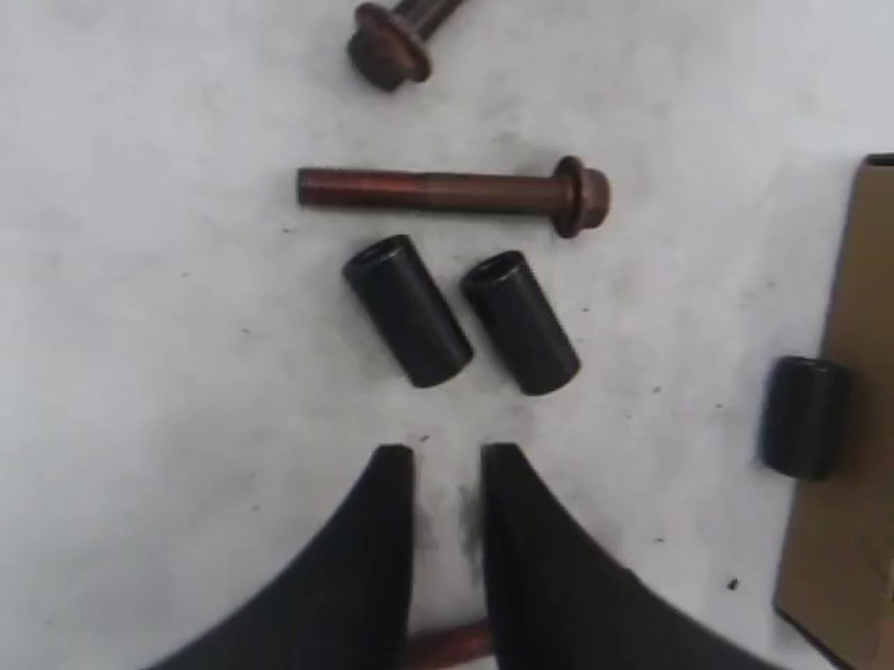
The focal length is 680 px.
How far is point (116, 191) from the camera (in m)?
0.145
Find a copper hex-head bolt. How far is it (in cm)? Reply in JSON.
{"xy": [573, 196], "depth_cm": 16.5}
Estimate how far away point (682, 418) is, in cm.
20.3
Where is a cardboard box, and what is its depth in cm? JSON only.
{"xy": [836, 571], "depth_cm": 20.5}
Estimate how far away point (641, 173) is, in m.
0.185
